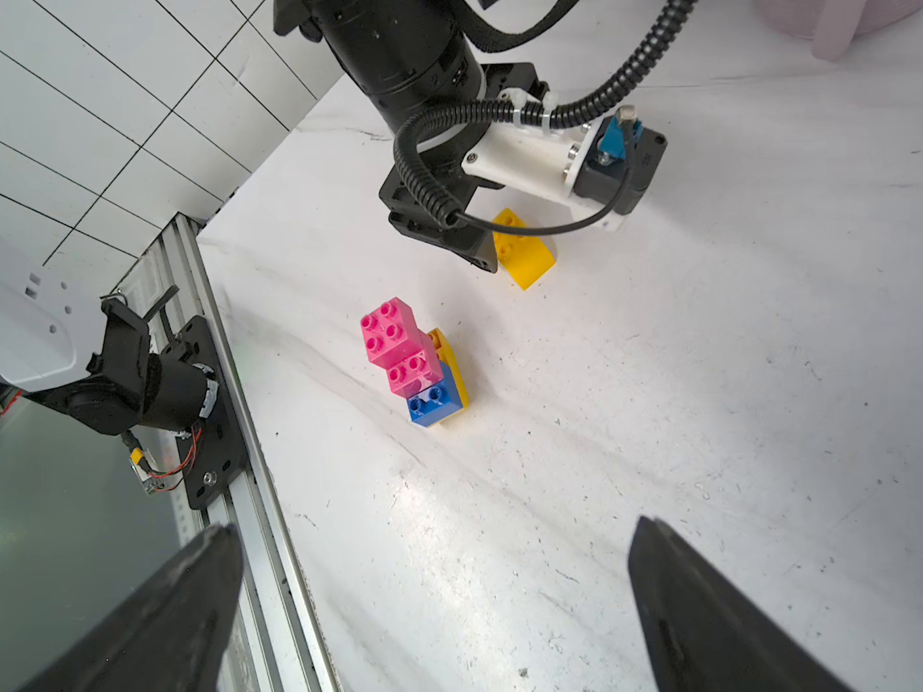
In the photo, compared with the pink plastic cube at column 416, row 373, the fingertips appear lower.
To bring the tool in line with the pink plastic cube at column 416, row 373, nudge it left.
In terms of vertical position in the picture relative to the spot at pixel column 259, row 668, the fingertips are further up.
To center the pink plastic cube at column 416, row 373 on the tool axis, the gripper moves 1.2 centimetres to the left and 8.1 centimetres down.
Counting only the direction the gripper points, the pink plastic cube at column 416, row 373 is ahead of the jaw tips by 17.4 centimetres.
